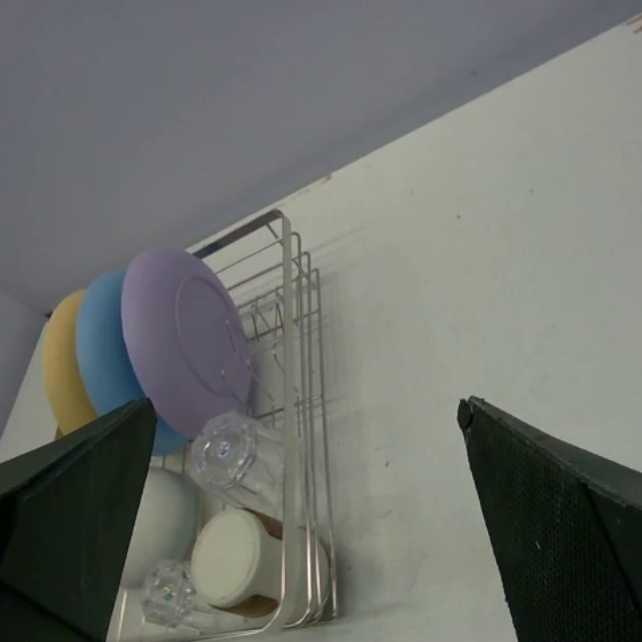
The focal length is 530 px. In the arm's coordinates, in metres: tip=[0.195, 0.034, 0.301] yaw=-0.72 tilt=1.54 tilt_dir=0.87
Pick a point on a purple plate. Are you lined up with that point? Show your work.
Purple plate: at (186, 341)
Going straight down, the gripper lands at: (558, 582)
Offset right in the image ~ -0.227 m
Offset up in the image ~ 0.200 m
Image right, in the arm's axes = (cos(yaw), sin(yaw)) = (cos(-0.72), sin(-0.72)) = (0.752, -0.659)
Image up, in the arm's axes = (-sin(yaw), cos(yaw)) = (0.659, 0.752)
Move = offset right * image right + offset up * image up = -0.227 * (0.752, -0.659) + 0.200 * (0.659, 0.752) = (-0.039, 0.300) m
Target = tip + move = (0.195, 0.034) + (-0.039, 0.300) = (0.156, 0.334) m
Length of the move = sqrt((-0.039)**2 + 0.300**2) = 0.303 m
Lined up (within 0.02 m)? 0.303 >= 0.02, so no
